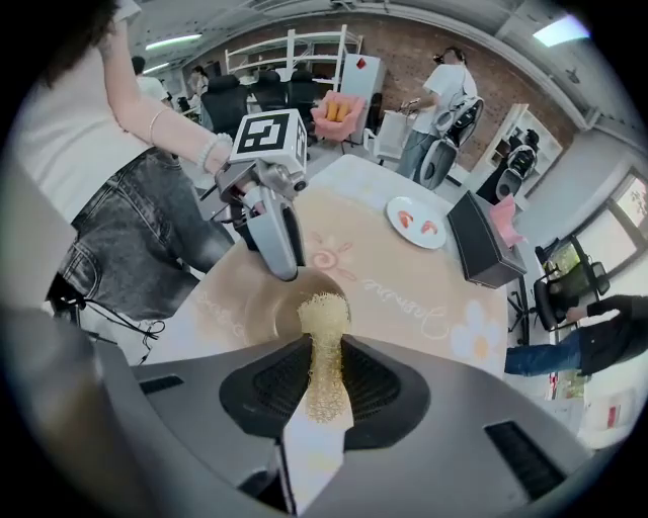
The estimated depth of the tablecloth at (x=390, y=266) from the camera is 26.3 centimeters.
In this photo, of pixel (x=400, y=324) and pixel (x=315, y=121), the more distant one is pixel (x=315, y=121).
From the camera's viewpoint, the farther of pixel (x=390, y=220) and pixel (x=281, y=243) is pixel (x=390, y=220).
From the viewpoint of this photo, pixel (x=346, y=145) is 223.7 centimeters away.
Of pixel (x=420, y=211) and pixel (x=422, y=253), the one in front from the camera's view is pixel (x=422, y=253).
Pixel (x=315, y=121) and the tablecloth at (x=390, y=266) are 235.4 centimeters apart.
